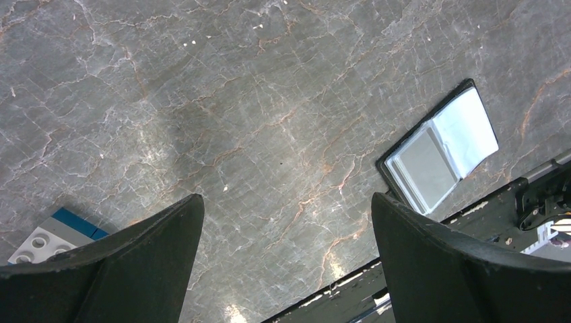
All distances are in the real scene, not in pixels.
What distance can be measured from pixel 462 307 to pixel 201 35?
255 millimetres

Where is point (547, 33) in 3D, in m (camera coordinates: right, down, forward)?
(0.330, -0.166, 0.370)

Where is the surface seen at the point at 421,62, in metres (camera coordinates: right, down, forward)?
(0.145, -0.110, 0.319)

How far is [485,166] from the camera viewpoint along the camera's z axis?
383 mm

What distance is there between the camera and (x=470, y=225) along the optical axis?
39.7 cm

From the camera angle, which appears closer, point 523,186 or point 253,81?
point 253,81

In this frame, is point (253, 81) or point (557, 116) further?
point (557, 116)

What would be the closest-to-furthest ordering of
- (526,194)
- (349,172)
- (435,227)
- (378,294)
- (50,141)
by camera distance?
(435,227), (50,141), (349,172), (378,294), (526,194)

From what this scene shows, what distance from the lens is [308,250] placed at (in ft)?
1.057

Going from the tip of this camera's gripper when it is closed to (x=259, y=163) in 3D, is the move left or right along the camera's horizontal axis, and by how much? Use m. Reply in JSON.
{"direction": "left", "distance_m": 0.028}

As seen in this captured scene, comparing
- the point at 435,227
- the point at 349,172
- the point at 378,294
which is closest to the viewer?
the point at 435,227

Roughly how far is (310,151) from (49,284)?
255 millimetres

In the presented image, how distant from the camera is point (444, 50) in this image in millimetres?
325

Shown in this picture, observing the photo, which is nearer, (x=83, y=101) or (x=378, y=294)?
(x=83, y=101)

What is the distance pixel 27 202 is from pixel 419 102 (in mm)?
383

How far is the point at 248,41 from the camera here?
25.8 cm

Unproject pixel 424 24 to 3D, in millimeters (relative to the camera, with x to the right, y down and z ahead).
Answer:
(144, -148, 311)

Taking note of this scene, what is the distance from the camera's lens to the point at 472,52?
0.339 m

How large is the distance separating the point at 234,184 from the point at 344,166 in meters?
0.118

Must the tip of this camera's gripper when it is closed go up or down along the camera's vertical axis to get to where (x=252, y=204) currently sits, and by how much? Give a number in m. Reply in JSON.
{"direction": "down", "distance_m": 0.023}

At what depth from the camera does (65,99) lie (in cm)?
22.4

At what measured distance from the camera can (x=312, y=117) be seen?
0.292m

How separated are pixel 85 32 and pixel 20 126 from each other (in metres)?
0.087

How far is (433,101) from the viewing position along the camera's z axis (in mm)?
335

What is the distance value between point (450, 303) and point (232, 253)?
0.247 m

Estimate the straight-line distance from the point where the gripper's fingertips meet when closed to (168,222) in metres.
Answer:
0.061

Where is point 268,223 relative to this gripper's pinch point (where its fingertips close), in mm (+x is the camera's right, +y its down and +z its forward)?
(-21, 45, 151)
